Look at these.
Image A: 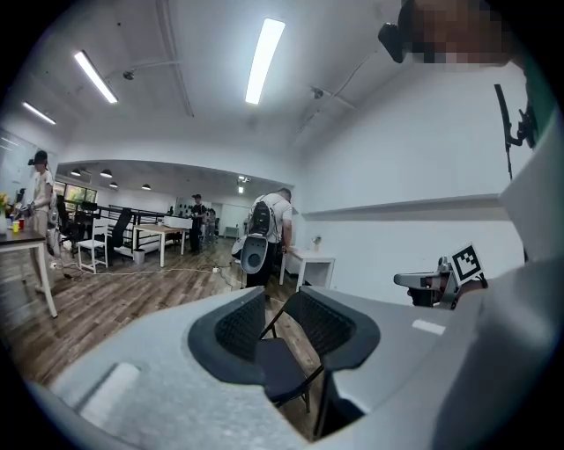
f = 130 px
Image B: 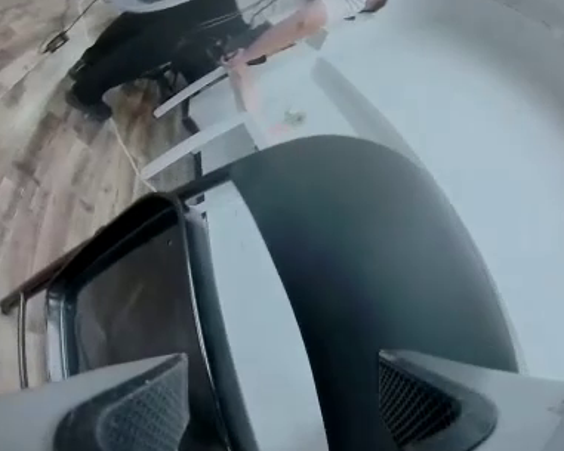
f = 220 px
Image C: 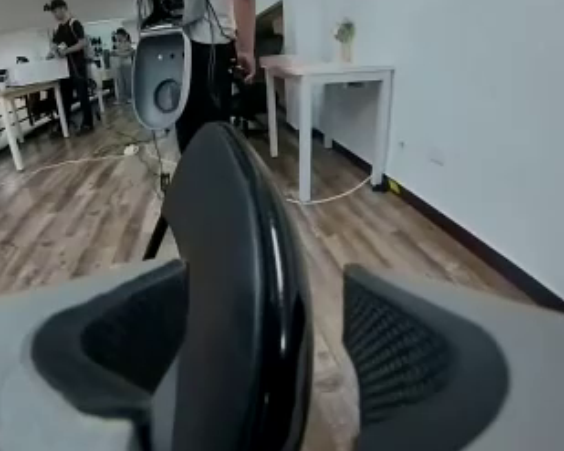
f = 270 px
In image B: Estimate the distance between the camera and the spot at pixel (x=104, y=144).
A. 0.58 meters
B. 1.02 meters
B.
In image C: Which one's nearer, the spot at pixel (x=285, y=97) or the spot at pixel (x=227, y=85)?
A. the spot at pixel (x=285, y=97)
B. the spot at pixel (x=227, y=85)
B.
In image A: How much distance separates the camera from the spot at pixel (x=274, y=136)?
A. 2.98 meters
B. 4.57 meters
A.
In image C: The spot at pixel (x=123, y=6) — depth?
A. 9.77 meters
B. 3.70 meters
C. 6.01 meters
B.
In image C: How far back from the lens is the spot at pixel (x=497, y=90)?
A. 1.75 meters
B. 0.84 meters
B.
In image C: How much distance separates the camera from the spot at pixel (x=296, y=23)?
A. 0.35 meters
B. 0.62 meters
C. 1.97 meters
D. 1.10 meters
C.
